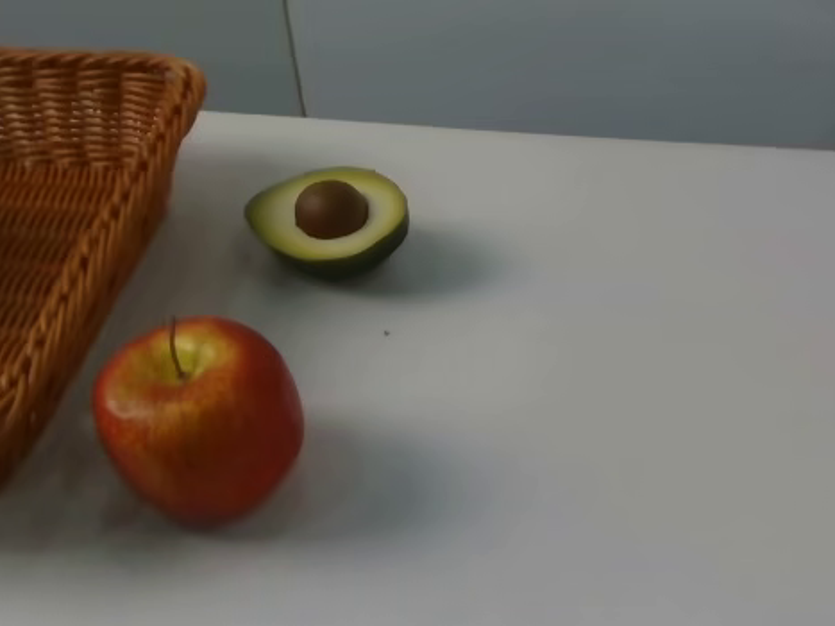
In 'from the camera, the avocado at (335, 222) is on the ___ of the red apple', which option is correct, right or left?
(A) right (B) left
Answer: A
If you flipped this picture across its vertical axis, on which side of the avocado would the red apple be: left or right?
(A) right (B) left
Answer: A
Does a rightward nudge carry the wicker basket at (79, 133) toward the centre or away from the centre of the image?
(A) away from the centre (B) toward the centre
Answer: B
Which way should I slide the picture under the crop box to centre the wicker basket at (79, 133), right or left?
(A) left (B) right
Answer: B
